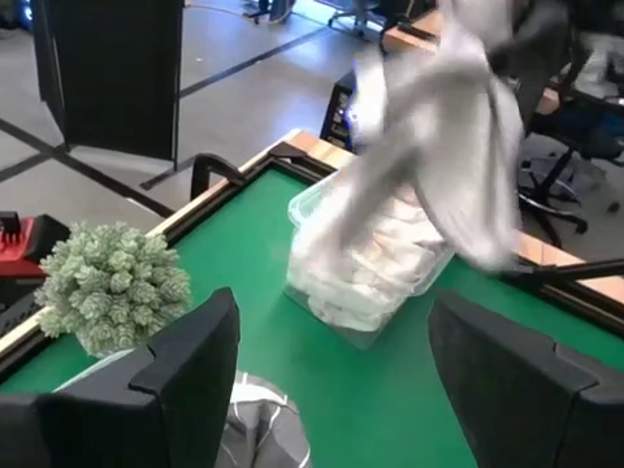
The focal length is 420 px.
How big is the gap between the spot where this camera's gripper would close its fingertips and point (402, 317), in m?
0.532

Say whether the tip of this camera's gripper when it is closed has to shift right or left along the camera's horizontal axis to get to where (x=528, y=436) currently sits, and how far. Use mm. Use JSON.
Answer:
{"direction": "right", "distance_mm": 29}

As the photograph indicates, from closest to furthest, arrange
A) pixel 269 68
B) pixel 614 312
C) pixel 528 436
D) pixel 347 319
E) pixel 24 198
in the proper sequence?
pixel 528 436, pixel 347 319, pixel 614 312, pixel 24 198, pixel 269 68

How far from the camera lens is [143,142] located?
1976 mm

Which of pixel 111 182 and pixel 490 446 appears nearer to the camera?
pixel 490 446

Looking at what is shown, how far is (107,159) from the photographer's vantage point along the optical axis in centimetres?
202.3

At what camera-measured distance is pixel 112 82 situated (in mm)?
1773

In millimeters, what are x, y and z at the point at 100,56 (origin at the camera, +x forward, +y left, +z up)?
(1699, 875, 735)

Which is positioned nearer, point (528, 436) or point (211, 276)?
point (528, 436)

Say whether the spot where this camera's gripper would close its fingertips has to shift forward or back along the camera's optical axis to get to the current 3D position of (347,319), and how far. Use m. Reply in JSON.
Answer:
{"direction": "forward", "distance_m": 0.400}

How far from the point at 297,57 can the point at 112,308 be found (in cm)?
359.4

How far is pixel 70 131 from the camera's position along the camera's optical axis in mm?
1947

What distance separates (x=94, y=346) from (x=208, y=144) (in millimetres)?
2028

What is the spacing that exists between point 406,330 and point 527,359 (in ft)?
1.809

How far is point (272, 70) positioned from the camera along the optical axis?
326.4cm

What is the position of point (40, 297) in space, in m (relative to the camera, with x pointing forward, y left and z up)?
(0.381, 0.254, -0.059)

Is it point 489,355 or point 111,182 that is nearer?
point 489,355

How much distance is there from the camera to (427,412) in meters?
0.507

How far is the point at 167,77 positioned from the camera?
68.93 inches

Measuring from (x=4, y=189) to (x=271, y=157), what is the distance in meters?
1.521

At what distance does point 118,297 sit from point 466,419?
36.4 cm

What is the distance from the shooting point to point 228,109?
2.637 metres

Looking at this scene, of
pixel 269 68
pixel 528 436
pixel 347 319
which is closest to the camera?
pixel 528 436

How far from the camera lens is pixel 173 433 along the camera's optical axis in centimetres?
6.3

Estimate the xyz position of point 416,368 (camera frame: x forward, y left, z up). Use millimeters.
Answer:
(554, -136, -176)

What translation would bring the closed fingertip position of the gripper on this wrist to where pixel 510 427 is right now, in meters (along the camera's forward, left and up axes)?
(-0.037, -0.029, -0.013)

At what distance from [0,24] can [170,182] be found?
2007 mm
